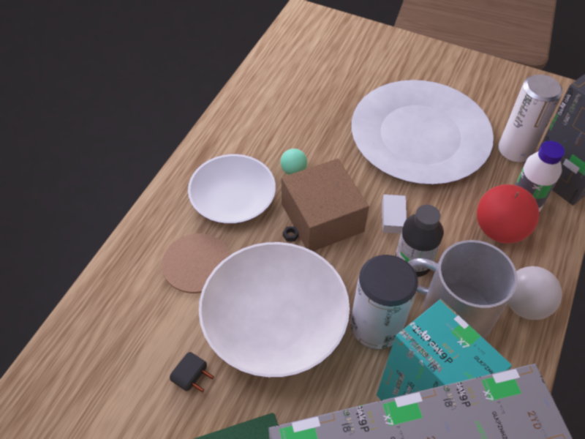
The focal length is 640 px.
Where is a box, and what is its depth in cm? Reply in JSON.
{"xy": [324, 204], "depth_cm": 84.2}
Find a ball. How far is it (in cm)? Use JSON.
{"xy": [293, 161], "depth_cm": 91.8}
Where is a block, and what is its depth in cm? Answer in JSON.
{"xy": [393, 213], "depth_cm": 88.8}
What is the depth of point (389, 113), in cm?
102.0
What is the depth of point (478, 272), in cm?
80.4
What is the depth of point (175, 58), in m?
2.440
